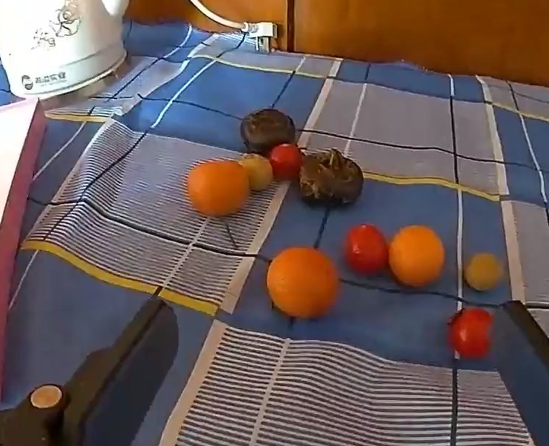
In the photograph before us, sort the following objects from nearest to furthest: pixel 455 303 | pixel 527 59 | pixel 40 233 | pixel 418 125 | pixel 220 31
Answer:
pixel 455 303
pixel 40 233
pixel 418 125
pixel 527 59
pixel 220 31

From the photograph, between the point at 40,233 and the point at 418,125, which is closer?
the point at 40,233

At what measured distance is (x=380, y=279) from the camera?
27.0 centimetres

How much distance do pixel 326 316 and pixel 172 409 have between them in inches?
3.94

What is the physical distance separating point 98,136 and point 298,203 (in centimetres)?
18.3

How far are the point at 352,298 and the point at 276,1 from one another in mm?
405

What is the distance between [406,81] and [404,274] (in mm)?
284

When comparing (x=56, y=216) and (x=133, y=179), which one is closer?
(x=56, y=216)

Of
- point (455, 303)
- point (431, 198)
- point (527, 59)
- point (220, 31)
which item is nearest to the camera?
point (455, 303)

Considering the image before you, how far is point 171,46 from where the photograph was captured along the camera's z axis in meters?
0.538

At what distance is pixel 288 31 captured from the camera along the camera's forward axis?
0.532 meters

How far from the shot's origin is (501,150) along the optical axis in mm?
366

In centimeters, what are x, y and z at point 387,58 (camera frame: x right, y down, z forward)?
(13.8, -20.5, 52.1)

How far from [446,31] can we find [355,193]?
302mm

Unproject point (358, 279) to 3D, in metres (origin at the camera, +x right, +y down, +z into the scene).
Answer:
(0.050, 0.035, 0.270)

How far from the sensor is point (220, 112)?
1.337 feet

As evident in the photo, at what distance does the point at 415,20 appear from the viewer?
478mm

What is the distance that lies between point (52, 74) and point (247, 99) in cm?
21.1

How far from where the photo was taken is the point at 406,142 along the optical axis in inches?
14.79

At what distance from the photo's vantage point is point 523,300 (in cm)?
24.9

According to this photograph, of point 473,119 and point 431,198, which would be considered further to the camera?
point 473,119

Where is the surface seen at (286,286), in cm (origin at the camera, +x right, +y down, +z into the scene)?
(0.6, 3.4, 23.7)

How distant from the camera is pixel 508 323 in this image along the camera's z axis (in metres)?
0.094
